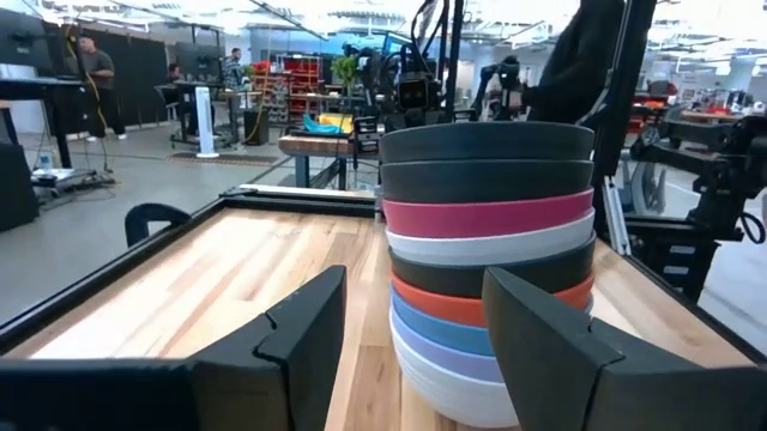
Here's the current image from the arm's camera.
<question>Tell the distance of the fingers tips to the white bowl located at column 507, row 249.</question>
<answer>The gap is 12.1 cm.</answer>
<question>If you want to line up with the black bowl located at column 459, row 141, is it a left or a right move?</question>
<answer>Looks like right.</answer>
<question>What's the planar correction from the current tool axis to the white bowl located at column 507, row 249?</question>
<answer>To line the gripper up with the white bowl located at column 507, row 249 in its own frame, it should move 5.7 cm right and 3.5 cm down.</answer>
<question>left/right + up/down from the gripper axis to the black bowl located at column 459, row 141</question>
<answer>Move the gripper 3.1 cm right and 2.2 cm up.</answer>
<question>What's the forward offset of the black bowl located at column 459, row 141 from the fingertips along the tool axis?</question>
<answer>Looks like 12.4 cm.</answer>
